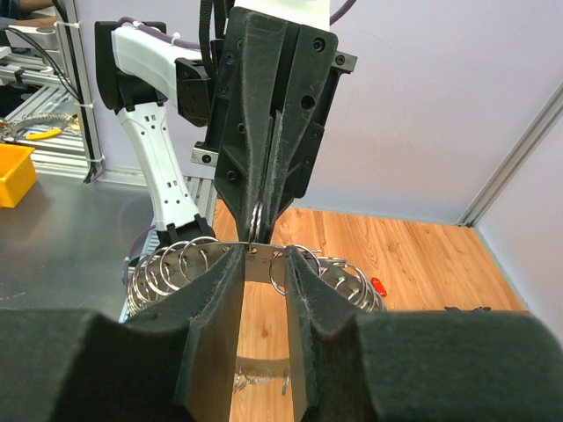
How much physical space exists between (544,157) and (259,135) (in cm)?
88.9

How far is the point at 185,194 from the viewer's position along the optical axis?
0.55 metres

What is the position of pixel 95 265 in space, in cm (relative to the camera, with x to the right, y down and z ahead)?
(-34.1, 10.6, 63.2)

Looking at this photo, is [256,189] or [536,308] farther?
[536,308]

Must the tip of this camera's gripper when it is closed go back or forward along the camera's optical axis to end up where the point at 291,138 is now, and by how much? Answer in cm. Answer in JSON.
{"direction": "forward", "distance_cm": 2.5}

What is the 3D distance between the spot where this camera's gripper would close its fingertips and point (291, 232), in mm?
655

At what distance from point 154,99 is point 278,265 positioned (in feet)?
1.49

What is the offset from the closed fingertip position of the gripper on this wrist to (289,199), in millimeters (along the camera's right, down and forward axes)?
(13, -26, 67)

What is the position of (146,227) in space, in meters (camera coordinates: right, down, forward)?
(-0.282, 0.039, 0.727)

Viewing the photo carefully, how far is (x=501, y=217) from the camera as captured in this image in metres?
0.89

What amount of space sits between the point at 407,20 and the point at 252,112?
24.87 inches

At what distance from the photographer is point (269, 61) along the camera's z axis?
179mm

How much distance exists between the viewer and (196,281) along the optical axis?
10.1 cm

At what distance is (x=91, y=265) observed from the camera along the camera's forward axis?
632 mm

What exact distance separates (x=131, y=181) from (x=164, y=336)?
85.1 cm

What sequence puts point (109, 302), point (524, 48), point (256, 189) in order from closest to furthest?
point (256, 189)
point (109, 302)
point (524, 48)

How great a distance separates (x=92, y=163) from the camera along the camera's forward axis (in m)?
0.81

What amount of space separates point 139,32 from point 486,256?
907 mm

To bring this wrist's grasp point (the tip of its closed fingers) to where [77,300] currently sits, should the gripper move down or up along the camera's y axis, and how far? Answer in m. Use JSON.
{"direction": "down", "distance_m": 0.136}

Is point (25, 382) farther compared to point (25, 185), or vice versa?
point (25, 185)

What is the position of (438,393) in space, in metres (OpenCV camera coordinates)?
(0.014, 0.016, 0.029)

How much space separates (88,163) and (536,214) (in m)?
1.06

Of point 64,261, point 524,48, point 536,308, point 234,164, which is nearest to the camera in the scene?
point 234,164

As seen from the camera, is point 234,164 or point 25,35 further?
point 25,35

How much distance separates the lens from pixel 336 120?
787mm

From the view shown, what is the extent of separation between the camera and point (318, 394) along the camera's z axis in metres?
0.06

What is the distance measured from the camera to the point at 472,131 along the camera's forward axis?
32.07 inches
